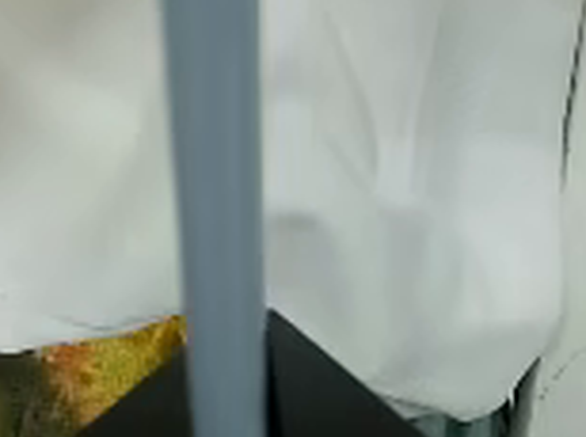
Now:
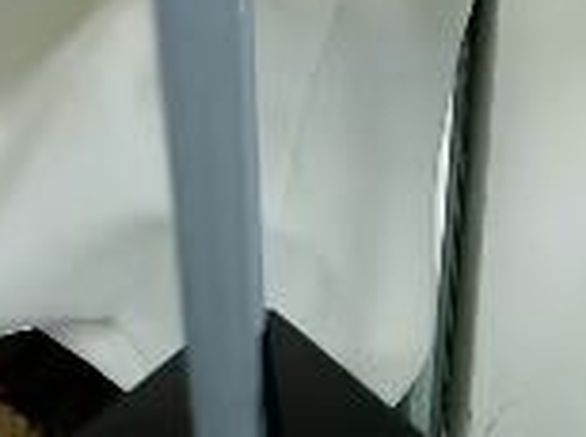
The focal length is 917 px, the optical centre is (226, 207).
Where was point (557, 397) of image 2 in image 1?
out of view
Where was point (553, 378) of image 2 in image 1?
out of view
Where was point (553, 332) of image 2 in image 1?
out of view
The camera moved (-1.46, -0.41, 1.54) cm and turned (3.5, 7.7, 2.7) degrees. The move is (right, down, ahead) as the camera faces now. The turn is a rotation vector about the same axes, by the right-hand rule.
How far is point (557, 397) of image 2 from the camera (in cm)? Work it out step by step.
In image 1: out of view, so can't triangulate
Depth ~ 32.6 cm
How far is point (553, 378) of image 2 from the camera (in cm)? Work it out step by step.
In image 1: out of view, so can't triangulate
Depth ~ 32.6 cm
